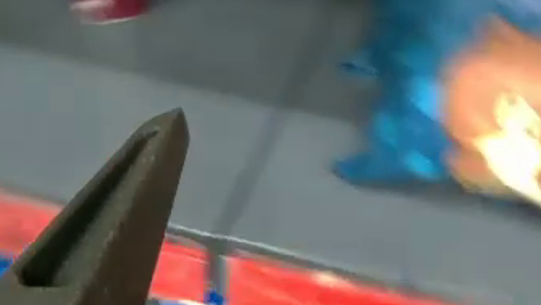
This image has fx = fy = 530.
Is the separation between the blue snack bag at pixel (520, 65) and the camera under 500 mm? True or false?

true

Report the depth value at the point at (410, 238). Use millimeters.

It's about 312 mm away.

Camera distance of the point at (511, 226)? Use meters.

I'd say 0.309 m.

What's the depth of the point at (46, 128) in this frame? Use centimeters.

Roughly 39.3 cm.

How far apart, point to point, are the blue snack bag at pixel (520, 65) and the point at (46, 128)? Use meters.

Roughly 0.314 m in a straight line.

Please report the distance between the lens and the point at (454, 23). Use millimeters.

I'd say 287 mm.

